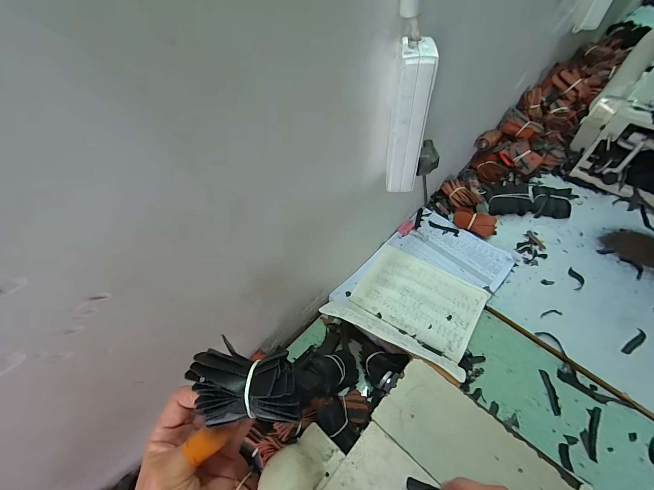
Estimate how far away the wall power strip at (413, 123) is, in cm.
34.1
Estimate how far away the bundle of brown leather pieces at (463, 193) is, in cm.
64.5
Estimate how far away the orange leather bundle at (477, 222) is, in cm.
61.3
